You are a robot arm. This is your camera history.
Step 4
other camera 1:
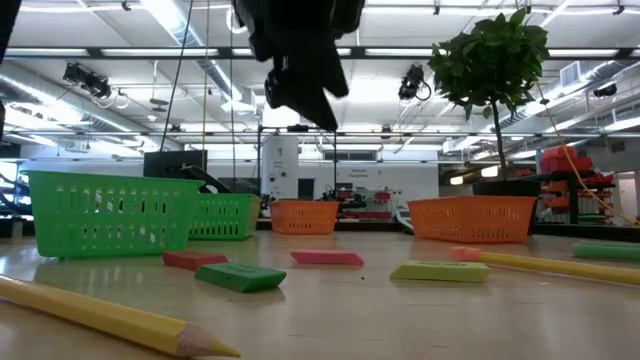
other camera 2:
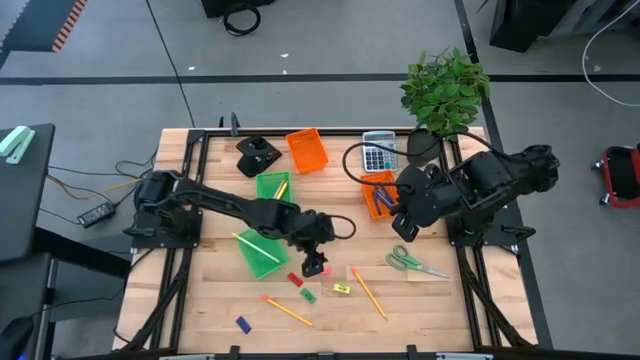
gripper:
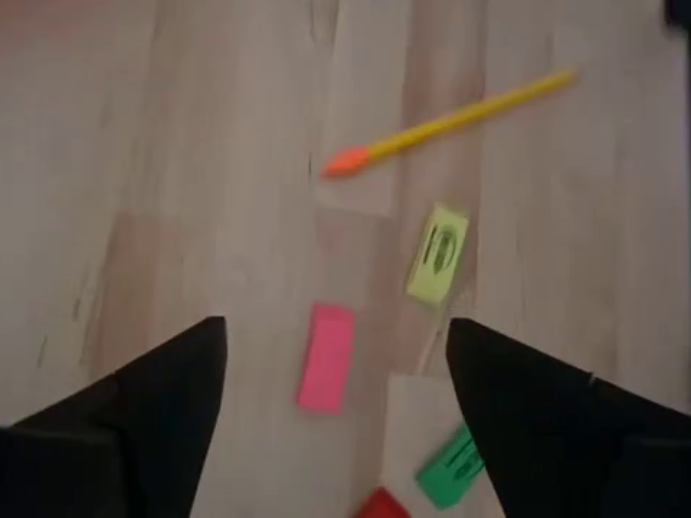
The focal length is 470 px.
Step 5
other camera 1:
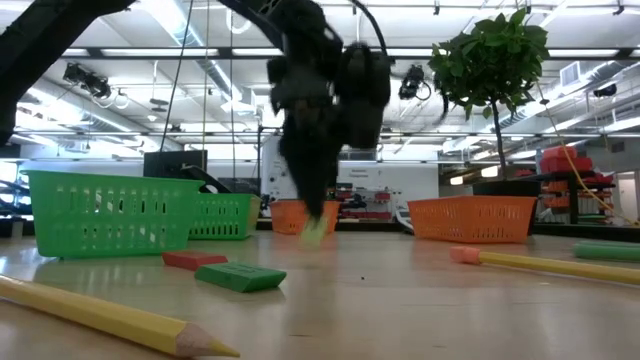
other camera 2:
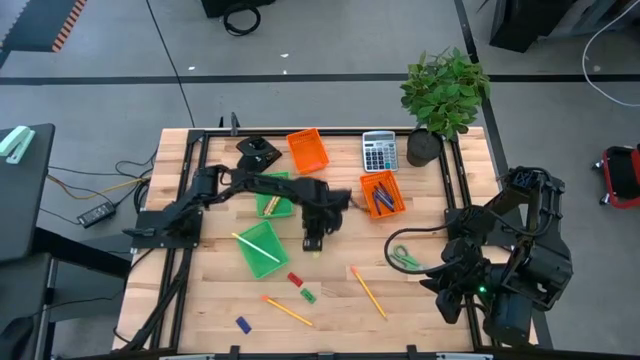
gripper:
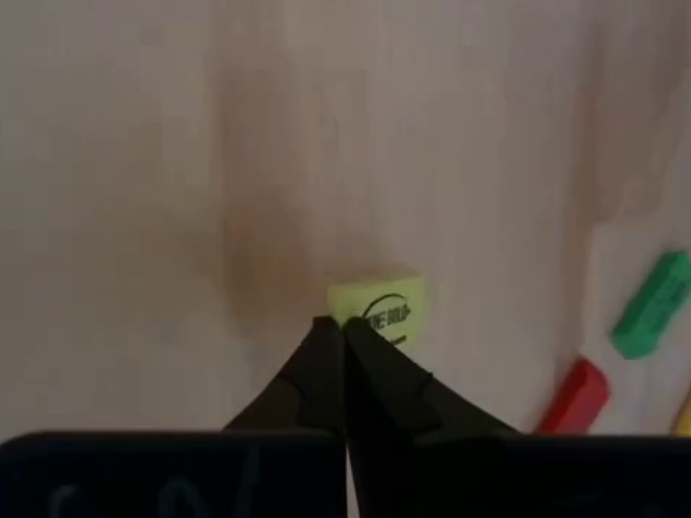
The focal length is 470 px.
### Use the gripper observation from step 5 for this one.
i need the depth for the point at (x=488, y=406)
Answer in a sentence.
The z-distance from the camera to the point at (x=488, y=406) is 18 centimetres.

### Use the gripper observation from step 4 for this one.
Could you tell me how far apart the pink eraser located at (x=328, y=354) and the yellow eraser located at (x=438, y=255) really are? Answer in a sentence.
Measured point to point, the pink eraser located at (x=328, y=354) and the yellow eraser located at (x=438, y=255) are 8 centimetres apart.

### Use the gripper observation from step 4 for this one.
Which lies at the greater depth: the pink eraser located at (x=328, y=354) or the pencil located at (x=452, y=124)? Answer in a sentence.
Between the pink eraser located at (x=328, y=354) and the pencil located at (x=452, y=124), the object deeper in the scene is the pencil.

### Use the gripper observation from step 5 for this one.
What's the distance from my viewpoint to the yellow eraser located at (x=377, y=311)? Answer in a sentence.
Seen from the camera, the yellow eraser located at (x=377, y=311) lies at a depth of 14 centimetres.

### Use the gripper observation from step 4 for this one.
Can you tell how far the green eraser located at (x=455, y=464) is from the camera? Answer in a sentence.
From the lens, the green eraser located at (x=455, y=464) is about 23 centimetres away.

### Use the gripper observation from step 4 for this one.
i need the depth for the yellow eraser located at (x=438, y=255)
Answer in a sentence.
The camera sees the yellow eraser located at (x=438, y=255) at a depth of 25 centimetres.

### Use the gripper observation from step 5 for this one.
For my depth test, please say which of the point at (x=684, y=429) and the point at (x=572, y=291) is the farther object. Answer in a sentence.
As for the point at (x=684, y=429) and the point at (x=572, y=291), the farther away is the point at (x=684, y=429).

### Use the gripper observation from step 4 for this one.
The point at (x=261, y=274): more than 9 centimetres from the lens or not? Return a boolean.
True

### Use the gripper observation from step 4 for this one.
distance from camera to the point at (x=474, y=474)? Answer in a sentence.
Seen from the camera, the point at (x=474, y=474) lies at a depth of 24 centimetres.

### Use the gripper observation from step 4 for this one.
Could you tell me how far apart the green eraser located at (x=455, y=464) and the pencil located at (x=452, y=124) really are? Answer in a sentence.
The real-world distance between the green eraser located at (x=455, y=464) and the pencil located at (x=452, y=124) is approximately 18 centimetres.

